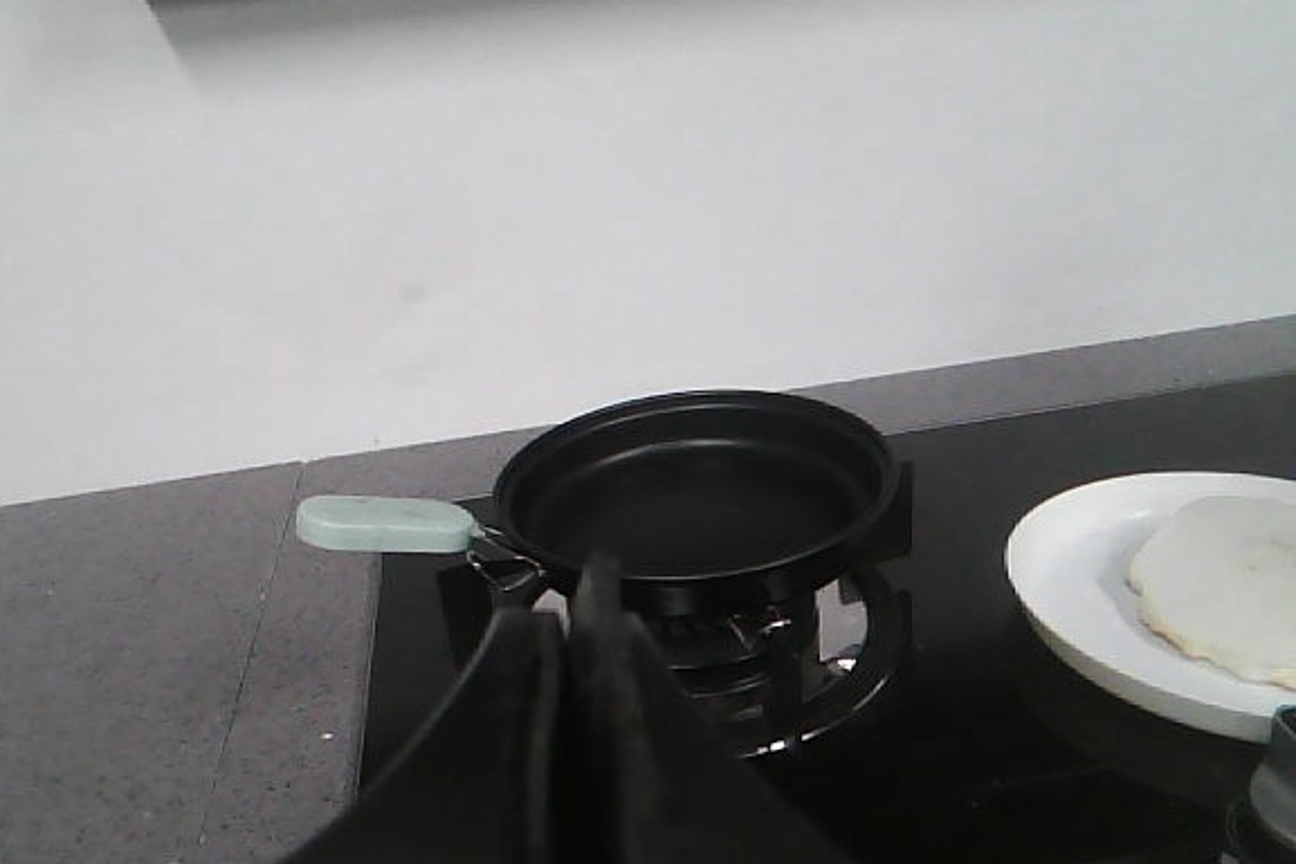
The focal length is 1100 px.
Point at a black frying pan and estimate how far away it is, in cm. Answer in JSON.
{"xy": [735, 501], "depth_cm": 49.5}
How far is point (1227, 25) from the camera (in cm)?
68.2
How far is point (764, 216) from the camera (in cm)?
69.8
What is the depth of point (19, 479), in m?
0.714
